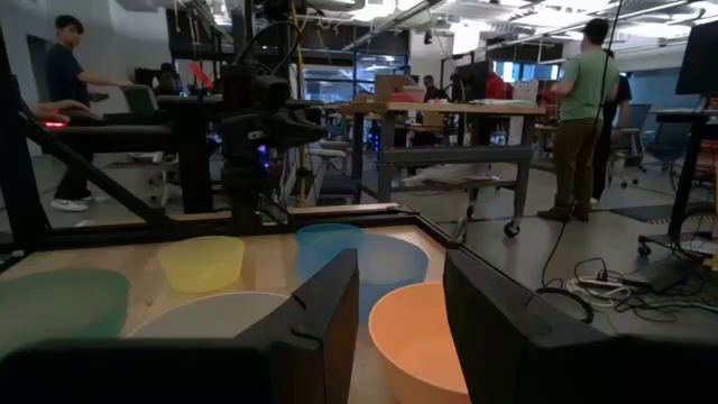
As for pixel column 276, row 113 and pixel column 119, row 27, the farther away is pixel column 119, row 27.
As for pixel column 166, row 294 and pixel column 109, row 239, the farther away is pixel column 109, row 239.
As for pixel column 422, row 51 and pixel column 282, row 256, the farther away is pixel column 422, row 51.
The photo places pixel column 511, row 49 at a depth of two hundred twenty inches.
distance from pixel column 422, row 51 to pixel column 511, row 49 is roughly fifty-four inches
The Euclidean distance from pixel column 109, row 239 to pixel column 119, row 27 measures two hundred sixteen inches.
